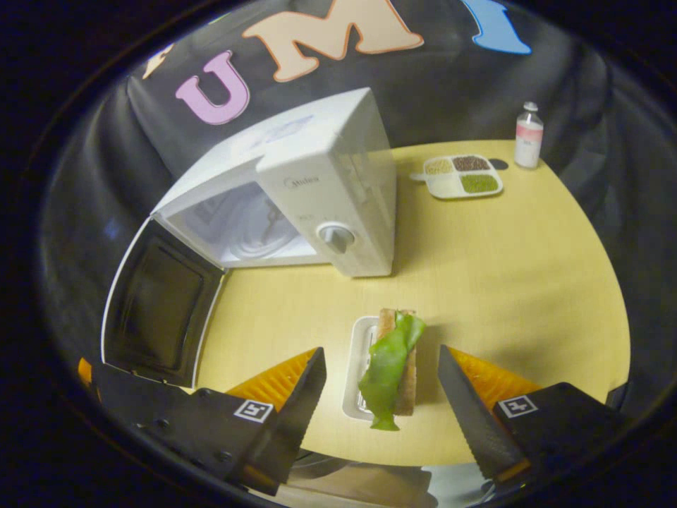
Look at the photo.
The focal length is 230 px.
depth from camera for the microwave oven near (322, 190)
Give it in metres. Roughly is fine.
0.20 m
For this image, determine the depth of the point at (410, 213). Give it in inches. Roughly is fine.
16 in
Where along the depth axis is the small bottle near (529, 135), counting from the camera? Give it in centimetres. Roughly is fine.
27 cm
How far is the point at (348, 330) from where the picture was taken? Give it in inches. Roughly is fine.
13 in
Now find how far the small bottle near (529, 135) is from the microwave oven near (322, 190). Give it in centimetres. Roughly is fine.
43 cm
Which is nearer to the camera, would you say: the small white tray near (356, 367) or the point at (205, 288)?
the small white tray near (356, 367)
